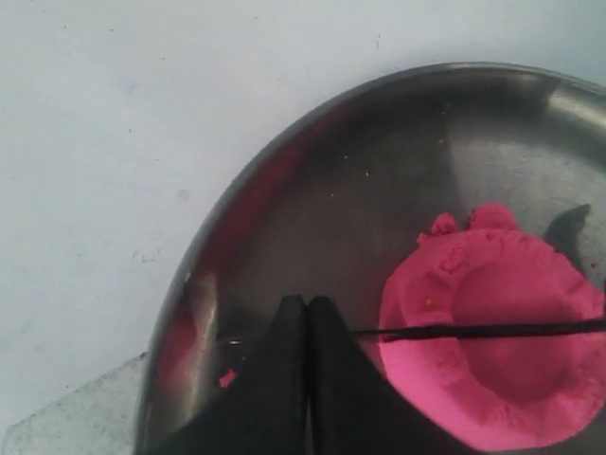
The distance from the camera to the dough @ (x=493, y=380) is 14 centimeters.
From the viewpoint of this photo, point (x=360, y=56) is 19 centimeters away.
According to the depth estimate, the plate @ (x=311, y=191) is 17 centimeters from the camera.
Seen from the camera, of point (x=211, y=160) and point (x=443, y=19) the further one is point (x=443, y=19).
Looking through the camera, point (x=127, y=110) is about 16 centimeters away.
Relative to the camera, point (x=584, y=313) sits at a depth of 14 centimeters.
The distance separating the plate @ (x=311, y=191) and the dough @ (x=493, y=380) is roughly 8 centimeters.
